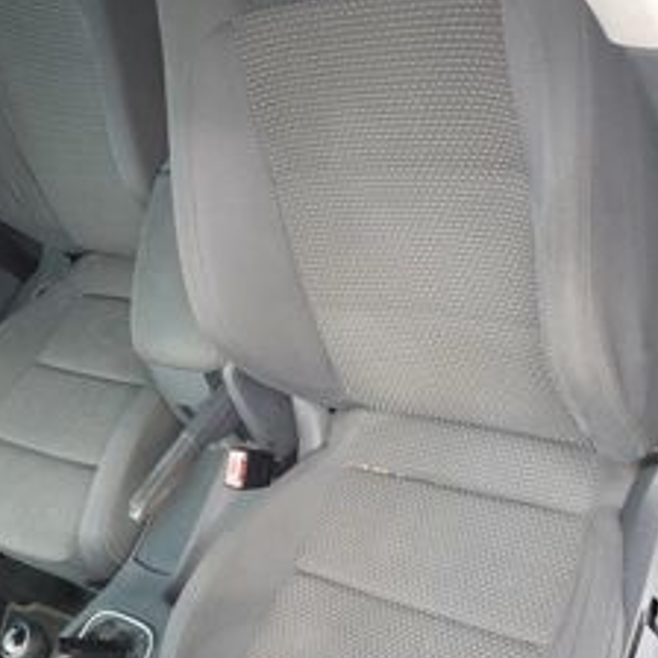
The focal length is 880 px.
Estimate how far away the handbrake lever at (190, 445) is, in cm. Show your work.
Endpoints: (231, 400), (132, 520)
Real size ≈ 20.0 cm
Apparent size = √((231 - 132)² + (520 - 400)²) = 156 px
Depth = focal length × real size / apparent size = 880 × 20.0 / 156 = 112.8 cm
